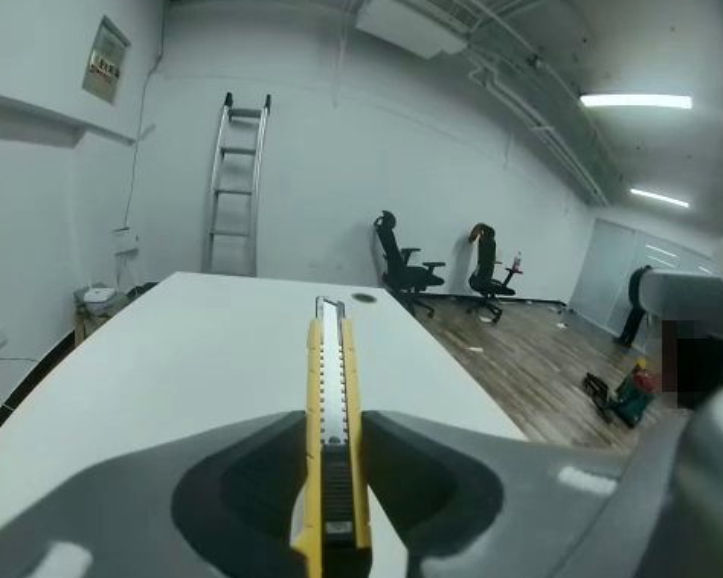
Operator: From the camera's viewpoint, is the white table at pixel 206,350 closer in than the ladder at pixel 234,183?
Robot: yes
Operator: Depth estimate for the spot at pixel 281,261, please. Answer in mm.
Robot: roughly 2223mm
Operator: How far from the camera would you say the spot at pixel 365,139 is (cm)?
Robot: roughly 214.6cm
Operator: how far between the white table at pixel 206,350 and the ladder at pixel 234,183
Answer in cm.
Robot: roughly 202.9cm
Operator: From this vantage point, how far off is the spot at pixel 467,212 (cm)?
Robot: roughly 290.2cm
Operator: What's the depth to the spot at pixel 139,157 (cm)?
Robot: roughly 131.6cm
